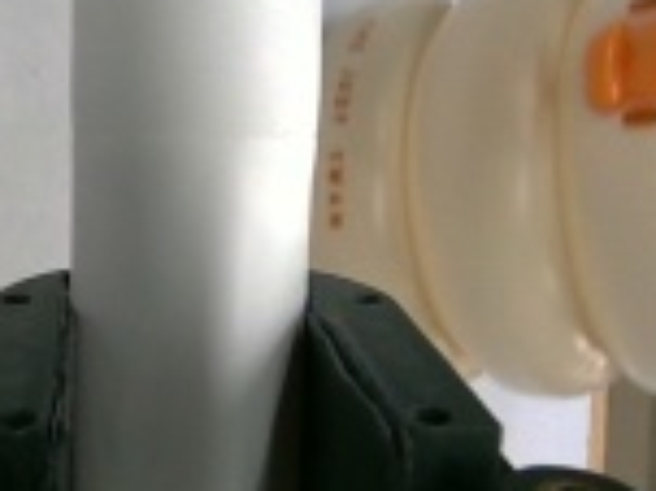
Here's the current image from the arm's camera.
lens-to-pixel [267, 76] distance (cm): 7.8
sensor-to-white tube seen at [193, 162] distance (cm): 7.5
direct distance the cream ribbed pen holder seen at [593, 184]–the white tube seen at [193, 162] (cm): 13.2
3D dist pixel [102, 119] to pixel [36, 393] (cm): 2.4
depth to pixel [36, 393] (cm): 6.6
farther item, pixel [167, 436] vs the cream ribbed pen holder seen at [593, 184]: cream ribbed pen holder seen at [593, 184]
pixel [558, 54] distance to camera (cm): 20.4
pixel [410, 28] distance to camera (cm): 22.8
